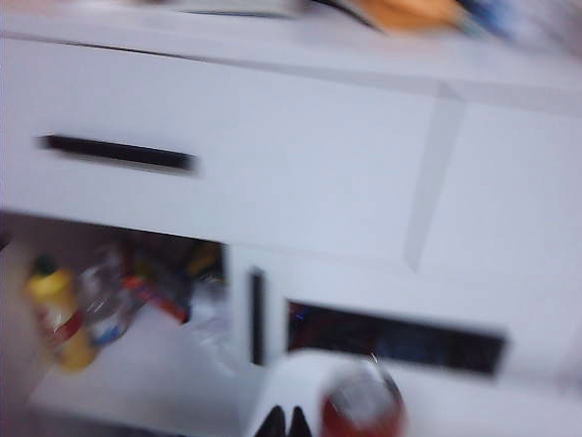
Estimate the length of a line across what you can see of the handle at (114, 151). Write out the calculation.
Real span ~ 14.9 cm
Opposite edges: (41, 141), (191, 162)
Apparent span = sqrt((191 - 41)**2 + (162 - 141)**2) = 151 px
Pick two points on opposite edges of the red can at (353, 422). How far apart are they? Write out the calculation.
Real span ~ 5.8 cm
Opposite edges: (323, 422), (402, 422)
Apparent span = 402 - 323 = 79 px
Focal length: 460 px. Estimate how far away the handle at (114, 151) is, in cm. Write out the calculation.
Depth = focal length * real span / apparent span = 460 * 14.9 / 151 = 45.4 cm
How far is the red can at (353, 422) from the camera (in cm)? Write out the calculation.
Depth = focal length * real span / apparent span = 460 * 5.8 / 79 = 33.8 cm
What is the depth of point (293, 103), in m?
0.392
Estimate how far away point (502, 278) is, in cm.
45.6
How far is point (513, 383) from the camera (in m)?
0.538
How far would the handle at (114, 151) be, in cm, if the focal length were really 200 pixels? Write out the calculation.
Depth = focal length * real span / apparent span = 200 * 14.9 / 151 = 19.7 cm
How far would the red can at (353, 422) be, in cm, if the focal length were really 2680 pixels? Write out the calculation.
Depth = focal length * real span / apparent span = 2680 * 5.8 / 79 = 196.8 cm
